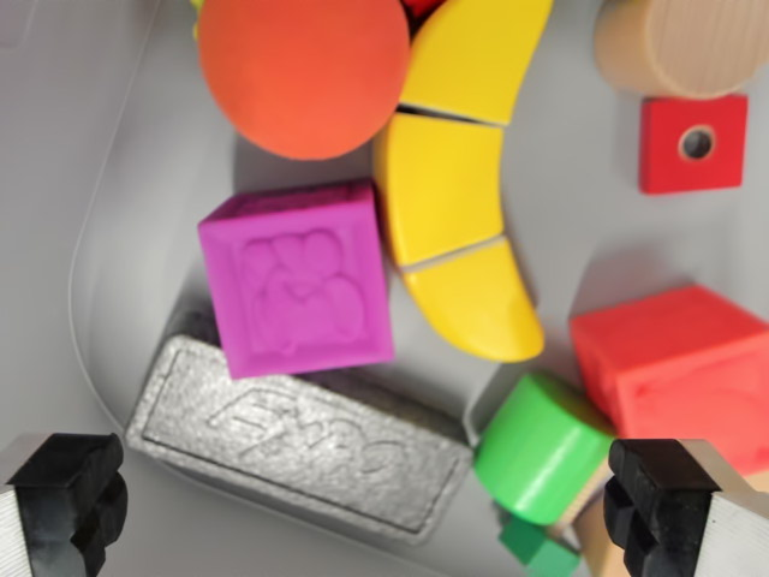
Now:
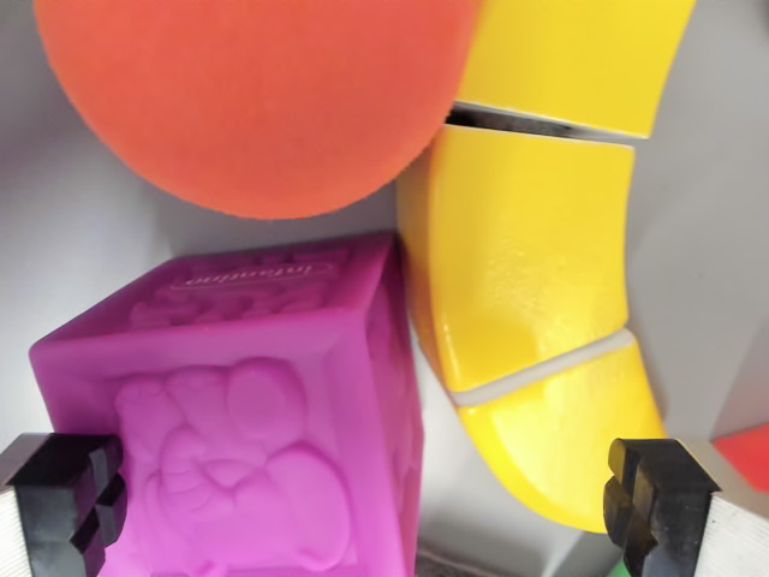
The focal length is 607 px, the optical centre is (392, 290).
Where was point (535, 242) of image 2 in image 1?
[447, 180]
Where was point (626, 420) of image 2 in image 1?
[506, 293]
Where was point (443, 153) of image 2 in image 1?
[396, 129]
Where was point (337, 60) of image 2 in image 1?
[343, 82]
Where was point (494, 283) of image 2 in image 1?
[424, 202]
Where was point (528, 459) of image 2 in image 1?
[444, 307]
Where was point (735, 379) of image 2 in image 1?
[582, 278]
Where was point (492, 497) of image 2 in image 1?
[431, 355]
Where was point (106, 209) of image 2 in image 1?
[197, 162]
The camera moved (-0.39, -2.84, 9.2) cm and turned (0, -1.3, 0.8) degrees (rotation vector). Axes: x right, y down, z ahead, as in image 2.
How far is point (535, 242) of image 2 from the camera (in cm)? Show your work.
In image 1: (447, 180)
Lens distortion: small
Corrected for the turn = (447, 180) rotated by (0, 1.3, -0.8) degrees = (459, 179)
Parallax in x = 459 - 535 = -76 px
Pixels from centre = 459 - 392 = 67 px
Depth = (focal length * move right - pixels from centre * move ahead) / parallax = (607 * (-0.39) - 67 * 9.2) / (-76) = (-236.73 - 616.4) / (-76) = -853.13 / (-76) = 11.2 cm
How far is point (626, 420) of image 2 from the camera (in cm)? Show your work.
In image 1: (506, 293)
Lens distortion: small
Corrected for the turn = (506, 293) rotated by (0, 1.3, -0.8) degrees = (520, 291)
Parallax in y = 291 - 420 = -129 px
Pixels from centre = 291 - 290 = 1 px
Depth = (focal length * move down - pixels from centre * move ahead) / parallax = (607 * (-2.84) - 1 * 9.2) / (-129) = (-1723.88 - 9.2) / (-129) = -1733.08 / (-129) = 13.4 cm
